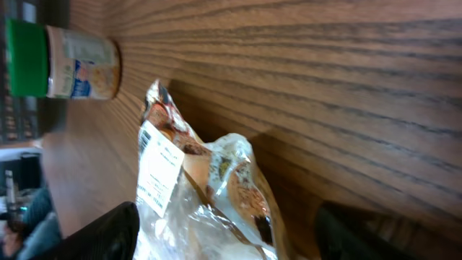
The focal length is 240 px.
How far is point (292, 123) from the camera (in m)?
0.106
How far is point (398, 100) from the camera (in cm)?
7.8
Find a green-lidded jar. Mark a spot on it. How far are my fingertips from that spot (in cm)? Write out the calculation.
Where the fingertips would meet: at (228, 215), depth ~ 9.5 cm
Green-lidded jar: at (63, 61), depth ~ 20.3 cm
Ahead = object depth - fingertip depth = 20.3 - 9.5 = 10.8 cm
Right of the fingertips ~ -14.5 cm
Down from the fingertips ~ -9.4 cm
Total distance = sqrt(ahead**2 + right**2 + down**2) = sqrt(10.8**2 + (-14.5)**2 + (-9.4)**2) = 20.4 cm
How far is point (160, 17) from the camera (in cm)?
18.0
